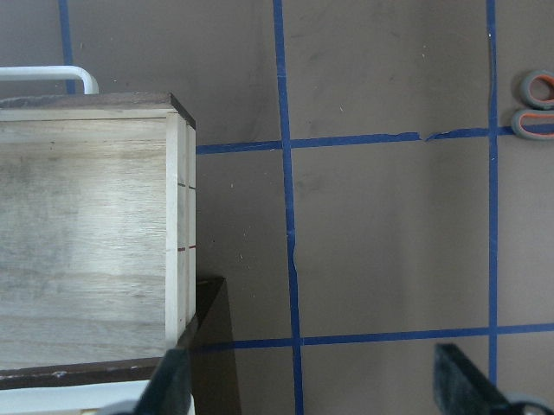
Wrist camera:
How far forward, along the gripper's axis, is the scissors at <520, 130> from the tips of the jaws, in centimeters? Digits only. 30.2
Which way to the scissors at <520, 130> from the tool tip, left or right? right
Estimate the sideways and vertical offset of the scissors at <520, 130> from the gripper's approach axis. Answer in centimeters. right: 25.5, then up: 11.5
